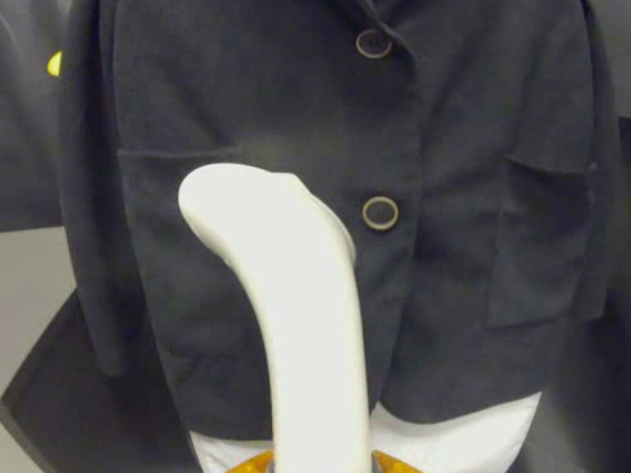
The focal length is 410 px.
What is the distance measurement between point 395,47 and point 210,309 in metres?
0.220

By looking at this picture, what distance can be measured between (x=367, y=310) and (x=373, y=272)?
1.17 inches

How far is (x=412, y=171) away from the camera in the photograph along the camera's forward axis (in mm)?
243

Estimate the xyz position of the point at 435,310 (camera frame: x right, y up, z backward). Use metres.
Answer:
(0.083, -0.057, -0.269)

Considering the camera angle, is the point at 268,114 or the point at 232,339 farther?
the point at 232,339

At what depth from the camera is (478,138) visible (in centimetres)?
24.1

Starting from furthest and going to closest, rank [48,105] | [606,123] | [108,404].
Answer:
[48,105] → [108,404] → [606,123]

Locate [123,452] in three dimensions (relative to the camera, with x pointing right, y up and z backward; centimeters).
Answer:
(-19.2, -22.9, -30.9)

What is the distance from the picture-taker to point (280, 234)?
0.135 m

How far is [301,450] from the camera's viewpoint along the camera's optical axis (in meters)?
0.103

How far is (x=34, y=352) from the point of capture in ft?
0.707

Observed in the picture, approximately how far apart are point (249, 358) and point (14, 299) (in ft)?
0.722

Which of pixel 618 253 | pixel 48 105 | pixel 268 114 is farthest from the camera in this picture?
pixel 48 105

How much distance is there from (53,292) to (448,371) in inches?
12.72

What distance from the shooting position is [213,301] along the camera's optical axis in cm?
25.4

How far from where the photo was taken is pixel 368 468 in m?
0.102

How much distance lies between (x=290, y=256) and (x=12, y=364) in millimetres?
216

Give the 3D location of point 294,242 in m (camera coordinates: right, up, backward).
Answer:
(-0.007, -0.002, -0.134)

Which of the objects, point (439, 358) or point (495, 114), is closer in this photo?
point (495, 114)

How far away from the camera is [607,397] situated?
19.11 inches

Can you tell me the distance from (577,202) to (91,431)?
43.8cm

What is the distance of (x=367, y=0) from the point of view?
0.194 meters
